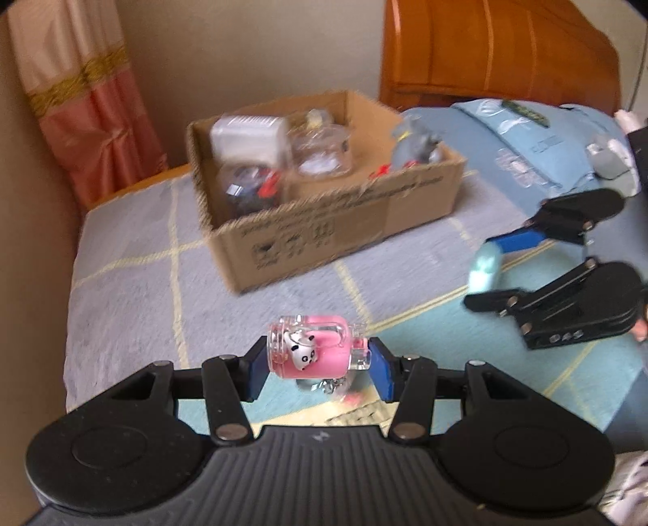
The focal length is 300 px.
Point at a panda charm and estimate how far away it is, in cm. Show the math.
Location: (300, 344)
Edges: (297, 329), (305, 367)
Apparent size = sqrt((305 - 297)^2 + (367 - 329)^2) = 39 px
Real size: about 1.8 cm
Depth = focal length * real size / apparent size = 300 * 1.8 / 39 = 13.8 cm
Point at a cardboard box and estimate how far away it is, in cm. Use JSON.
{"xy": [334, 218], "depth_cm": 24.1}
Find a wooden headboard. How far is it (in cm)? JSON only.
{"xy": [446, 51], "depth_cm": 65.3}
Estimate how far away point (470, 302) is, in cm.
21.0
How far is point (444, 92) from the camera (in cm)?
73.7
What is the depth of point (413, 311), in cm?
24.8
